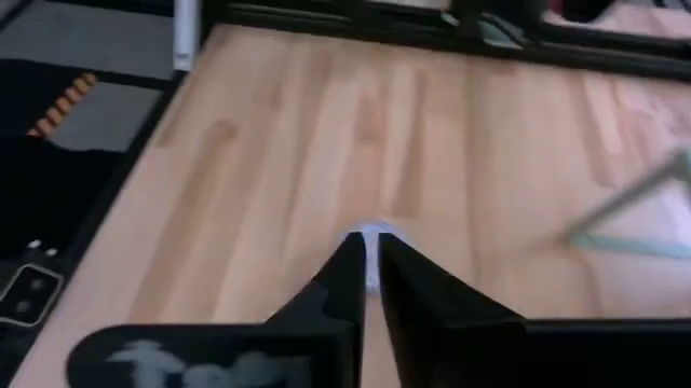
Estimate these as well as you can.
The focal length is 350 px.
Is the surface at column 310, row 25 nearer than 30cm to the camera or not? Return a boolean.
False
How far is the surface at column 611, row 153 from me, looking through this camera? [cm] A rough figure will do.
~42cm
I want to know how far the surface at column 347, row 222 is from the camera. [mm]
~363mm
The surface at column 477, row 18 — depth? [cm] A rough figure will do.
~47cm
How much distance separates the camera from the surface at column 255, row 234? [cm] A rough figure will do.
~35cm
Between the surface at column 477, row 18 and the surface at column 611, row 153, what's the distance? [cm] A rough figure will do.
~24cm
